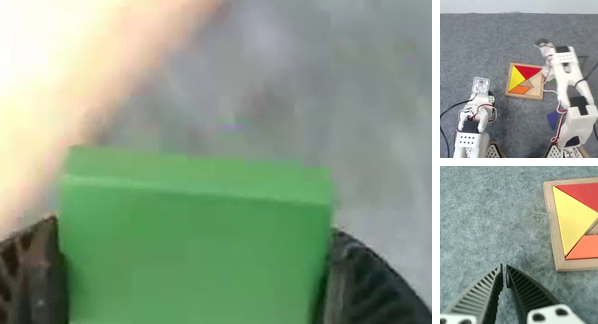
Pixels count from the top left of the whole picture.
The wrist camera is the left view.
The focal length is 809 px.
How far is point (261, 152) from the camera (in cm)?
15.4
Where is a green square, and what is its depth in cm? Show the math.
Pixel: (195, 230)
Endpoints: (66, 258), (324, 279)
Span in pixels = √((324 - 66)² + (279 - 258)²) = 259 px
Real span ≈ 3.8 cm
Depth = focal length × real span / span in pixels = 809 × 3.8 / 259 = 11.9 cm
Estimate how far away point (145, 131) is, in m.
0.15
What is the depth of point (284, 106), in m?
0.15
